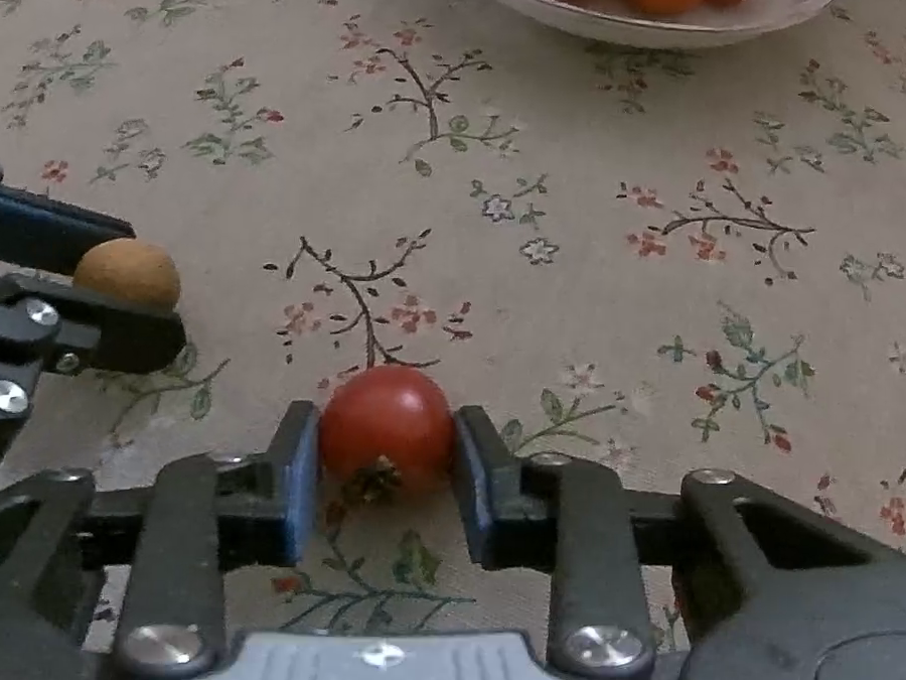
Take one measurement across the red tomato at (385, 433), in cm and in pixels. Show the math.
Physical size ≈ 2.4 cm
Opposite edges: (377, 367), (393, 495)
Size in pixels = √((393 − 377)² + (495 − 367)²) = 129 px
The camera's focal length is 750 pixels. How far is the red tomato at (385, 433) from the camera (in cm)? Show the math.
Depth = focal length × physical size ÷ size in pixels = 750 × 2.4 ÷ 129 = 14.0 cm
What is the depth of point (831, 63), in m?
0.24
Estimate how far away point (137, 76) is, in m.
0.26
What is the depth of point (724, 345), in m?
0.18
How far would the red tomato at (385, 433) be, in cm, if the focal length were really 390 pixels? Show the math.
Depth = focal length × physical size ÷ size in pixels = 390 × 2.4 ÷ 129 = 7.3 cm
